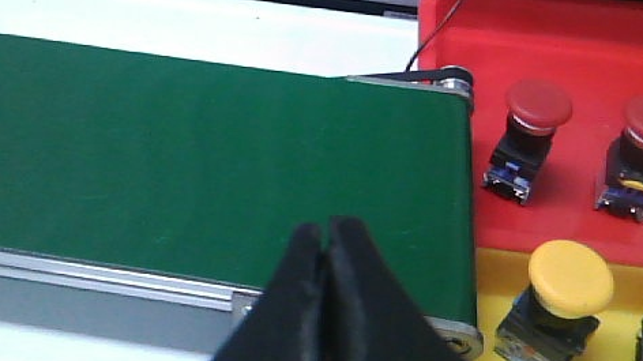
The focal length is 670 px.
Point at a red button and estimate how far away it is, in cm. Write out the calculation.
Position in the image: (538, 102)
Edges: (507, 93), (570, 114)
Apparent size = sqrt((570 - 507)^2 + (114 - 93)^2) = 66 px
True size ≈ 3.7 cm
Depth = focal length * true size / apparent size = 670 * 3.7 / 66 = 37.6 cm
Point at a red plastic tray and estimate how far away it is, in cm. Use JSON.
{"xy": [612, 51], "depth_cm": 54.6}
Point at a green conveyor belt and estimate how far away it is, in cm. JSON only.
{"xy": [176, 166], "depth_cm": 35.4}
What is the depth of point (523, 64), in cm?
53.2
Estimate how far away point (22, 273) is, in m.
0.32
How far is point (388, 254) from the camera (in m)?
0.32
